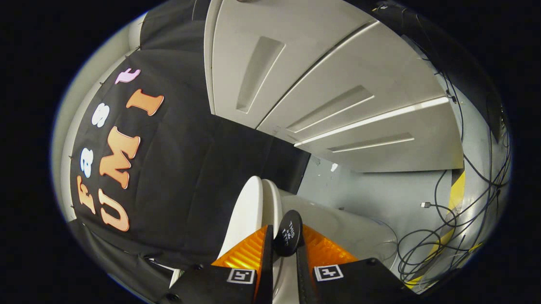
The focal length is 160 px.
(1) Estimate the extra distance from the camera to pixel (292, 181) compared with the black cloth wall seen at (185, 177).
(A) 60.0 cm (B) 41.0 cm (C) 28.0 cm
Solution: (C)
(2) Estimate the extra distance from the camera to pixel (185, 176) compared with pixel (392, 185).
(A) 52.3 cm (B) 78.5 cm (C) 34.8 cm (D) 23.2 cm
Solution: (A)
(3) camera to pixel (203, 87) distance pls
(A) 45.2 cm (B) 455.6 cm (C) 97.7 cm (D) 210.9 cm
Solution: (C)
